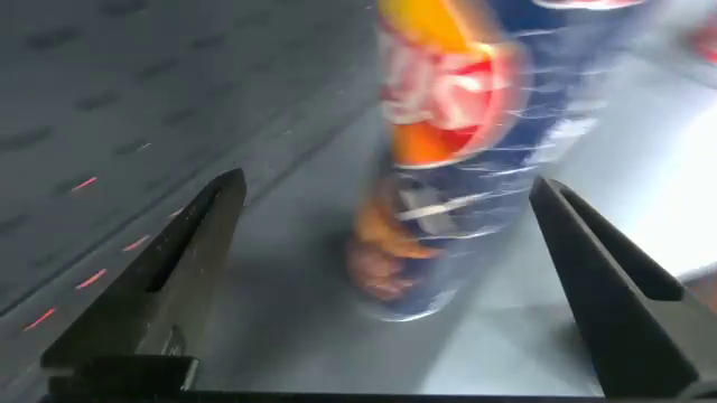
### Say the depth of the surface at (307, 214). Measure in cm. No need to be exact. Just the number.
24

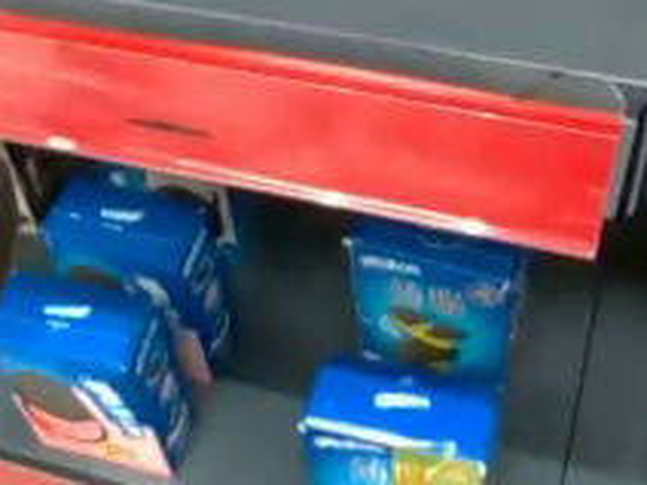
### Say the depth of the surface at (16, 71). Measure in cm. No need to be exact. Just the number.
30

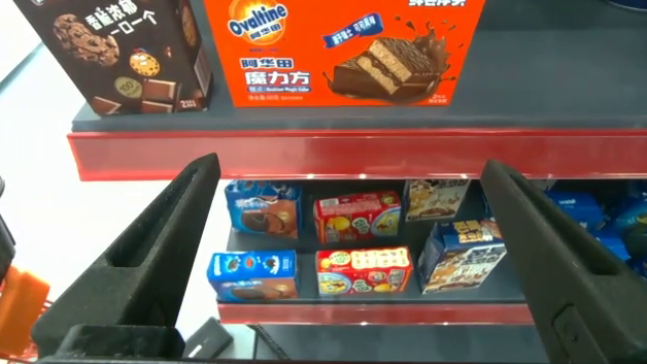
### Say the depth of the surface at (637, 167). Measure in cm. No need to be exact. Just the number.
26

